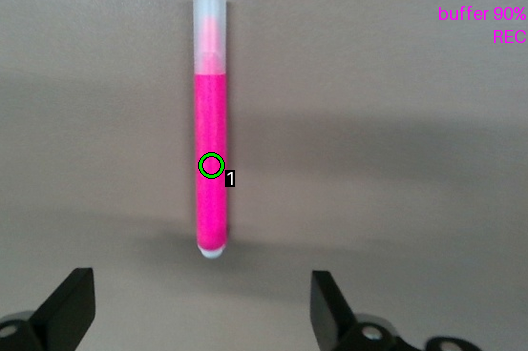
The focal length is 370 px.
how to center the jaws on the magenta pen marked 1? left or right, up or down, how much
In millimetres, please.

Right 2mm, up 48mm

